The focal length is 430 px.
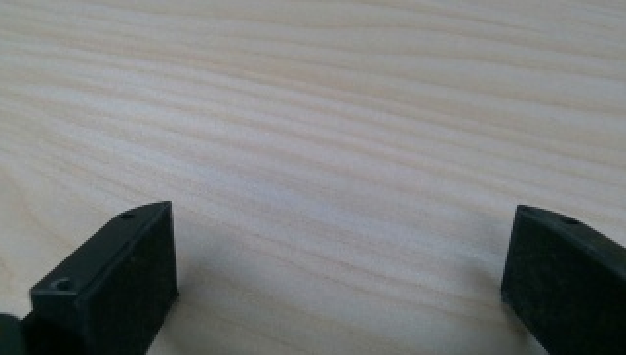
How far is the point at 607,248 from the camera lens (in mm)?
70

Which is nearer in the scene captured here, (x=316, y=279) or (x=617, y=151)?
(x=316, y=279)

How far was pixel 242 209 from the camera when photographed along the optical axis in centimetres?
11.1

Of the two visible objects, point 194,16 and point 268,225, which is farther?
point 194,16

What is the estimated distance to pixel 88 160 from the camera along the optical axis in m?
0.118

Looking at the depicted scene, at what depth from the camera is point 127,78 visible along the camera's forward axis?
0.442 feet

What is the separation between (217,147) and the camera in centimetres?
12.2

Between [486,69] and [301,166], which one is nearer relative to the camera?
[301,166]

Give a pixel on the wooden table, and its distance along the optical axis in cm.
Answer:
(324,108), 13.1 cm

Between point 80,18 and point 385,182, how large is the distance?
12.2 cm

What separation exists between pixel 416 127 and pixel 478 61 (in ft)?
0.121

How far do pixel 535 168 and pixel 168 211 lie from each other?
9.9cm

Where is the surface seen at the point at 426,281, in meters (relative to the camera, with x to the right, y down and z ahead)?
(0.027, 0.025, 0.103)

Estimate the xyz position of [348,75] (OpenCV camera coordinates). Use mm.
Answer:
(11, -33, 138)

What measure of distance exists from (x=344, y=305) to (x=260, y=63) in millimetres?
82

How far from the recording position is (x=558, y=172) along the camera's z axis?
121 mm

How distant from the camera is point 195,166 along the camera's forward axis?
118mm

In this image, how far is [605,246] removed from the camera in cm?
7.0
